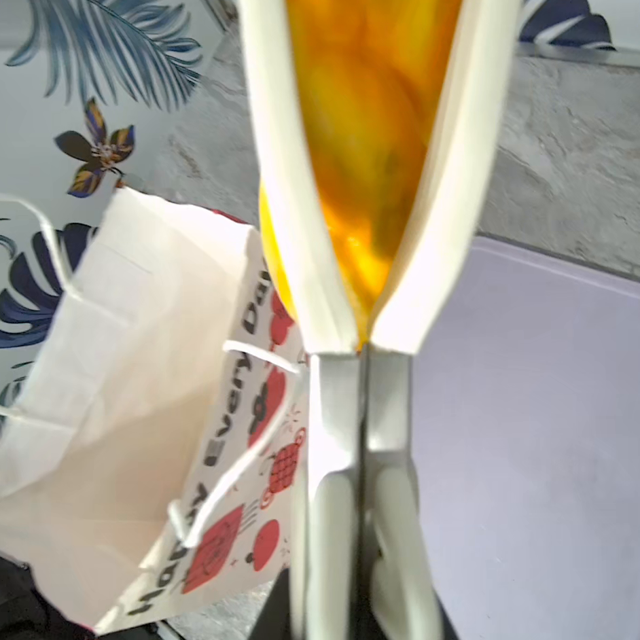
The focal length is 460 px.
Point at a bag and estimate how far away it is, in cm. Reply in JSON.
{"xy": [148, 417], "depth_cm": 36.5}
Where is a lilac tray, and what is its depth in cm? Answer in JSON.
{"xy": [578, 371], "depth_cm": 42.2}
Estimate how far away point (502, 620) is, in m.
0.385
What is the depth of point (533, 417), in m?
0.423
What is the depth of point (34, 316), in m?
0.685
